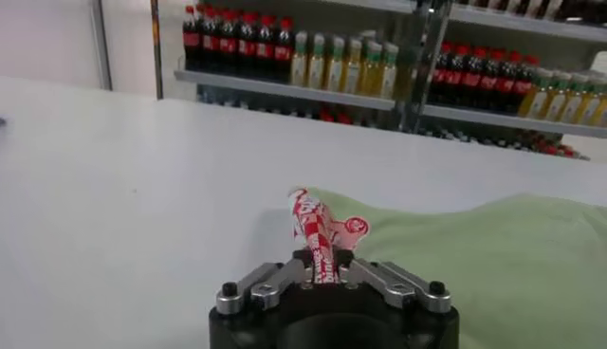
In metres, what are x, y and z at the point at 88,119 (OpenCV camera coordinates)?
(-0.311, -0.087, 0.448)

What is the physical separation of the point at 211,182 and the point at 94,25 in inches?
74.03

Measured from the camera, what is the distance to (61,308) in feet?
0.600

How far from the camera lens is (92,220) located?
10.10 inches

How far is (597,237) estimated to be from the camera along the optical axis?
1.101 feet

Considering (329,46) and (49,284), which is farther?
(329,46)

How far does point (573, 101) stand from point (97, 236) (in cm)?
163.9

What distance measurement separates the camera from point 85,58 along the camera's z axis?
1.780 m

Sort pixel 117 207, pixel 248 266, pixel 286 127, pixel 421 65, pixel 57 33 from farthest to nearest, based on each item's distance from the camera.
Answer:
1. pixel 57 33
2. pixel 421 65
3. pixel 286 127
4. pixel 117 207
5. pixel 248 266

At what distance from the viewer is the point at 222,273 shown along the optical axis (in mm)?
224

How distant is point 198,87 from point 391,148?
1.309 metres

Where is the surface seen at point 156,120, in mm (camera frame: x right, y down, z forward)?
(-225, -90, 477)

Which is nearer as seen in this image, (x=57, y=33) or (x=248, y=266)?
(x=248, y=266)

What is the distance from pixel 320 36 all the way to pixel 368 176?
0.980m

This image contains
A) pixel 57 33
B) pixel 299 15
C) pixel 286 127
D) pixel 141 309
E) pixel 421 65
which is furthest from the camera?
pixel 57 33

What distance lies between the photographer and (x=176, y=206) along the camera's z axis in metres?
0.290

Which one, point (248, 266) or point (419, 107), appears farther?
point (419, 107)

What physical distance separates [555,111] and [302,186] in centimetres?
140.6

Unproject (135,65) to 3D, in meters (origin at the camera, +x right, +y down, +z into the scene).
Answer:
(-0.978, -0.658, 1.801)

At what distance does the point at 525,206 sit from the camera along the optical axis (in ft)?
1.247

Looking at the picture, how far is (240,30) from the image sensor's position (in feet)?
3.852

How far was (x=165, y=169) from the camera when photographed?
0.349 metres

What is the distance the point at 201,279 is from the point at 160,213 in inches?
3.54
